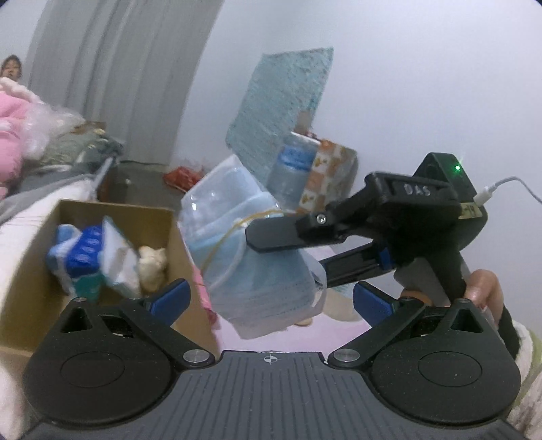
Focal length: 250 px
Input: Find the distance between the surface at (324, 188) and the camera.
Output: 46.2 inches
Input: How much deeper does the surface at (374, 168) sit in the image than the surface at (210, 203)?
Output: 37.5 inches
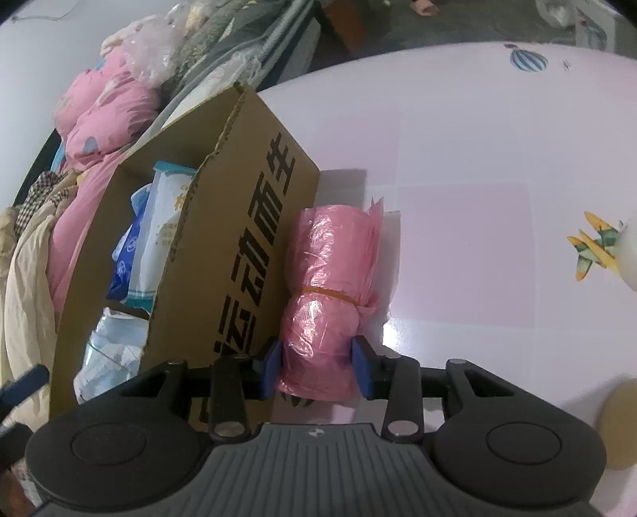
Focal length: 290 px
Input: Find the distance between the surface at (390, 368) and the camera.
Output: 3.6 inches
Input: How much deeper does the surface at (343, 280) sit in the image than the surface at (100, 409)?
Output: 3.6 inches
